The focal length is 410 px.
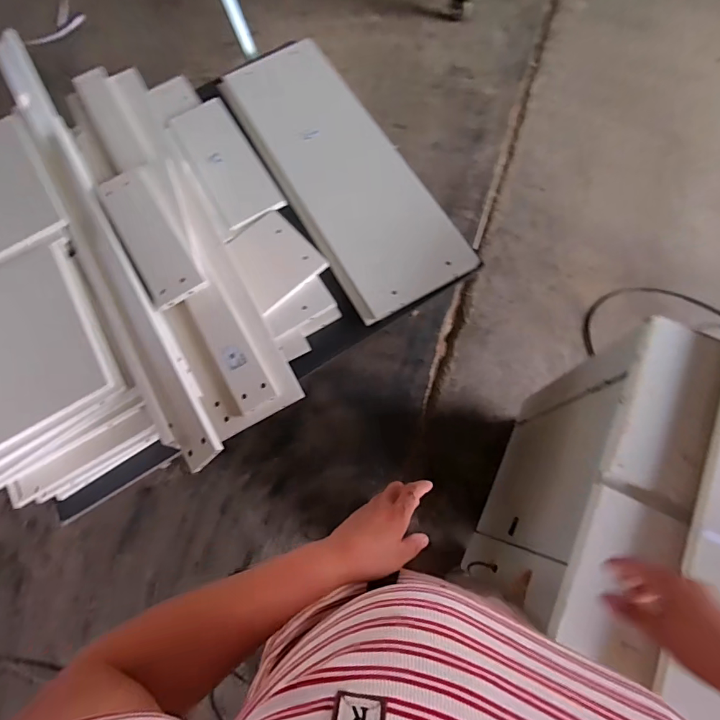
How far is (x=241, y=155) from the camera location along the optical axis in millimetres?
1277

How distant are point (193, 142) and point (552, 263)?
1.415 metres

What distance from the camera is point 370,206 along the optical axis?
1.173 m

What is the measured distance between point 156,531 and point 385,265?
1.232 m

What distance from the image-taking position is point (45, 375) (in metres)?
0.978

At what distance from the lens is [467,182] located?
187.8 centimetres

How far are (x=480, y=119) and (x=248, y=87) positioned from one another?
119.6cm

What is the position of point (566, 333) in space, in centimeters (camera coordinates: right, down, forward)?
(81.0, -10.4, 162.0)

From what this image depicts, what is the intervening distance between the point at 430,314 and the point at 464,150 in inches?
36.80

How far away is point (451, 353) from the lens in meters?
1.594

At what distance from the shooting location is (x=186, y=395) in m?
0.827

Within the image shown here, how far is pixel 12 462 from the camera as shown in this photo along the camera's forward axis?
0.891m

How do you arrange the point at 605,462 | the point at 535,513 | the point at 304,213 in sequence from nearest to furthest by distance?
the point at 605,462
the point at 535,513
the point at 304,213

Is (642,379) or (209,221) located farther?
(209,221)

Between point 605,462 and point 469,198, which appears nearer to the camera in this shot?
point 605,462

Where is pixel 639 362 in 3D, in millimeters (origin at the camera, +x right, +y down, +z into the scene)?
(483, 4, 712)

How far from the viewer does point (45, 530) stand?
1.436 metres

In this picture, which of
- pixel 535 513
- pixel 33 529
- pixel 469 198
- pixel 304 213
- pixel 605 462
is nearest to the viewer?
pixel 605 462

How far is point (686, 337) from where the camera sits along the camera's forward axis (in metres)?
0.733

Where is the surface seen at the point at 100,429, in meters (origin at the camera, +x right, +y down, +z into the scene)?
(-0.619, 0.165, 0.983)

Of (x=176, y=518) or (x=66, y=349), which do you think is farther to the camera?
(x=176, y=518)

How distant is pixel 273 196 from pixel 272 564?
1.077 m

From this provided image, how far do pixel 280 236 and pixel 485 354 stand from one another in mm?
905
